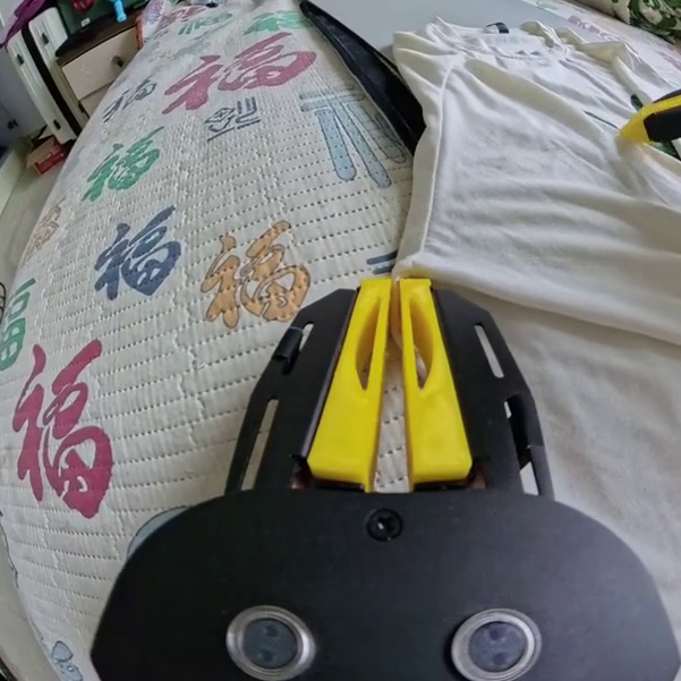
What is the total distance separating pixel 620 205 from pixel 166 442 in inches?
13.81

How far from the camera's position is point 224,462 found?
170 mm

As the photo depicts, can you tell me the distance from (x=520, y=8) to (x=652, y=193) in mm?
612

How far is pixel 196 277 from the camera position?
21.3 centimetres

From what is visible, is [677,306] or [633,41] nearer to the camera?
[677,306]

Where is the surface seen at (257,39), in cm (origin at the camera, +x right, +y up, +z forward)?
(-17.7, 51.8, 39.3)

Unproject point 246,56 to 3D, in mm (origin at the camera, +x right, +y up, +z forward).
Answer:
(-176, 442, 370)

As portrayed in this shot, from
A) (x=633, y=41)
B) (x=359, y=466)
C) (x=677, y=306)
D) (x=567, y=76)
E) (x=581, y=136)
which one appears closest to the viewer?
(x=359, y=466)

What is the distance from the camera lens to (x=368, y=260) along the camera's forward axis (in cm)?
19.6

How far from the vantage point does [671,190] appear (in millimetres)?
158

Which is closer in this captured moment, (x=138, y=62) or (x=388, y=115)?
(x=388, y=115)

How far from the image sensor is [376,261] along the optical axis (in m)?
0.194

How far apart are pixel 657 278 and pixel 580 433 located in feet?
0.413

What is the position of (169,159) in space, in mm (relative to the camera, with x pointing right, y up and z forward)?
(-189, 177, 275)

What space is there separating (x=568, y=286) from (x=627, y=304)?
0.044 m

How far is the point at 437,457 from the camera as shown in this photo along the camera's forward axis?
0.066m

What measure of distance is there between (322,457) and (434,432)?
2.6cm

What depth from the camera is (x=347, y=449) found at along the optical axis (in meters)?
0.071

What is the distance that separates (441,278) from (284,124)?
0.226m

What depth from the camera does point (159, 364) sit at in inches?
7.70

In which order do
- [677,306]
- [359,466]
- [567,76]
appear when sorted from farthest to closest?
1. [567,76]
2. [677,306]
3. [359,466]

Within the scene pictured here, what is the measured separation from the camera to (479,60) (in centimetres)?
23.8

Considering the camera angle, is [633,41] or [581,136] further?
[633,41]
